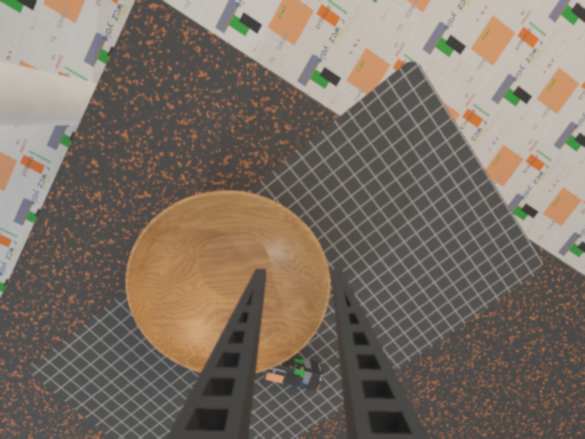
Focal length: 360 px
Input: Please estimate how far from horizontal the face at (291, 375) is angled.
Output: around 1 degree
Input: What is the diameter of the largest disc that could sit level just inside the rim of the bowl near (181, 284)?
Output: around 6.4 in
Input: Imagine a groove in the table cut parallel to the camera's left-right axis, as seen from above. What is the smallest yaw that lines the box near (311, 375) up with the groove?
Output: around 18 degrees
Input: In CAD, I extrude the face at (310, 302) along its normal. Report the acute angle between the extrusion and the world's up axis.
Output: around 53 degrees
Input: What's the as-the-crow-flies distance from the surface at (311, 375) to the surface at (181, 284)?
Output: around 6.1 in
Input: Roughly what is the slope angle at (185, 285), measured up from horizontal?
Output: around 34 degrees
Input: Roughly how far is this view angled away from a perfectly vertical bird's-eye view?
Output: around 16 degrees
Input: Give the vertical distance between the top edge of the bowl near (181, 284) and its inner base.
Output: around 2.0 in
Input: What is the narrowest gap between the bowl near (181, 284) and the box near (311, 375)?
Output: around 1.1 in
